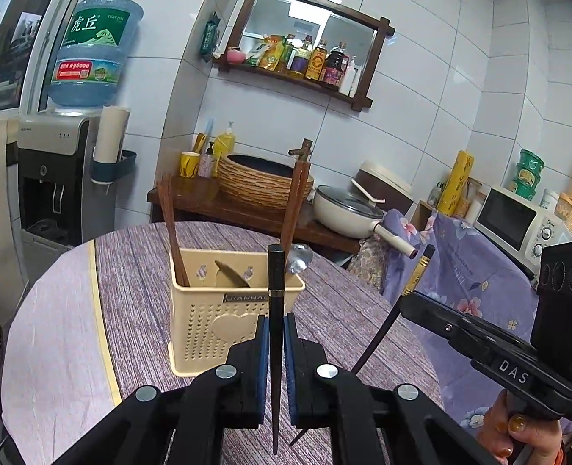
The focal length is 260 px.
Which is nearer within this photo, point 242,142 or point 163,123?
point 163,123

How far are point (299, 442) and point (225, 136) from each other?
1152 millimetres

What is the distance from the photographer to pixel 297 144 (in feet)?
3.97

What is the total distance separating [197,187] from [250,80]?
0.58 metres

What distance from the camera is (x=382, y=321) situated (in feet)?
1.73

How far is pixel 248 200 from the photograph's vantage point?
0.90 m

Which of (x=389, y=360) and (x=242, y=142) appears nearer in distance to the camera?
(x=389, y=360)

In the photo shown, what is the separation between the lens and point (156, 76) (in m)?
0.69

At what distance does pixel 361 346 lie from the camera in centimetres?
43.6

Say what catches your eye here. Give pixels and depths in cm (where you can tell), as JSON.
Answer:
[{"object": "cream perforated utensil holder", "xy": [227, 326], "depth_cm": 25.7}, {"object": "wicker basin", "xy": [261, 182], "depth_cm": 84.9}, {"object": "microwave", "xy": [516, 220]}, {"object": "water dispenser", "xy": [50, 182]}, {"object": "plain black chopstick", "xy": [275, 275], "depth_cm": 10.1}, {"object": "table", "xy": [139, 275], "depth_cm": 41.0}]

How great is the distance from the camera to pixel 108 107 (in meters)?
0.54

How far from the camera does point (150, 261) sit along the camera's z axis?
461 mm

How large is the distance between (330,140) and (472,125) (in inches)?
36.81

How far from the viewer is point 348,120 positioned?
1173 millimetres

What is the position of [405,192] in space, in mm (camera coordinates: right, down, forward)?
(562, -198, 1126)

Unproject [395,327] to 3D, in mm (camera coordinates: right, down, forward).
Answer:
(249, 208, 522)

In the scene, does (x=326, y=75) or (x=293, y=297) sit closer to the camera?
(x=293, y=297)

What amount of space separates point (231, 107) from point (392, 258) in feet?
3.17
